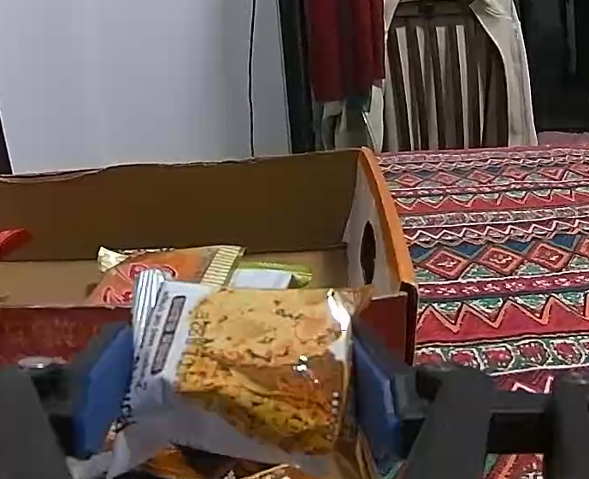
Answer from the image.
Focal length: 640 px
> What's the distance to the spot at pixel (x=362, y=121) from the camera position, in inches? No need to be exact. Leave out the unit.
62
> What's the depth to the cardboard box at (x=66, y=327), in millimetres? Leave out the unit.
214
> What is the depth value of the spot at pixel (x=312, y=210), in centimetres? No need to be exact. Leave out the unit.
43
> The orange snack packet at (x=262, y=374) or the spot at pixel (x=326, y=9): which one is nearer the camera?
orange snack packet at (x=262, y=374)
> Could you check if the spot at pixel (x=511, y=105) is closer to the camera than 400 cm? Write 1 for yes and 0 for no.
1
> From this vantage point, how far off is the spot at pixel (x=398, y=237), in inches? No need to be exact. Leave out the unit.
10
